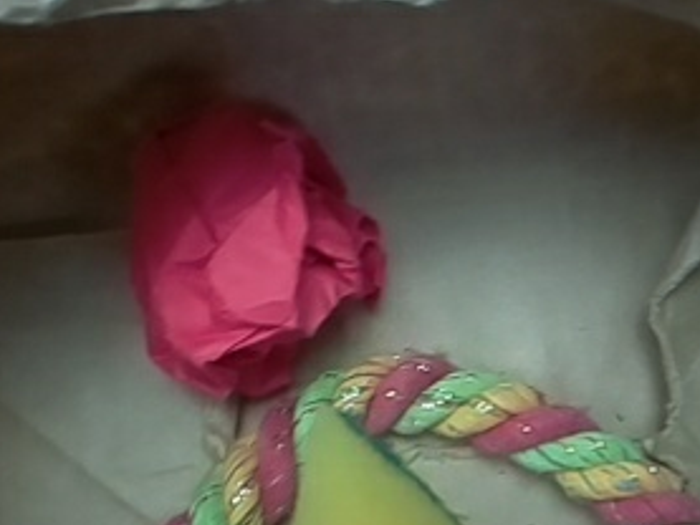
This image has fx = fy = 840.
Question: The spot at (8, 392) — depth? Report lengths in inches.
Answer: 7.7

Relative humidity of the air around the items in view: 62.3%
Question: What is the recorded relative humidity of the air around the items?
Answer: The recorded relative humidity is 62.3%.

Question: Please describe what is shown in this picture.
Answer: The picture shows a crumpled pinkish-red ball that looks like paper, a twisted multicoloured rope and a yellow-green wedge-shaped item on a creased, dull grey-beige surface.

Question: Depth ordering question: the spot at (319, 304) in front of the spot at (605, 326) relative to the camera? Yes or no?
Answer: yes

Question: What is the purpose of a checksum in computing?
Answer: A checksum is used to detect errors in data that has been stored or transmitted.

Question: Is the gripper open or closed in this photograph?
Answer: It cannot be determined.

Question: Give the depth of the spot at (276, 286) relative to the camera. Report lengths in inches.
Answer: 5.8

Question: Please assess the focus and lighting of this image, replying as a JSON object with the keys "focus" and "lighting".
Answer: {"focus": "soft", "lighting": "dim and uneven"}

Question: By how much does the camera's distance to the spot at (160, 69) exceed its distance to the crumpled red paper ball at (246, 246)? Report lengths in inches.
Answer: 1.1

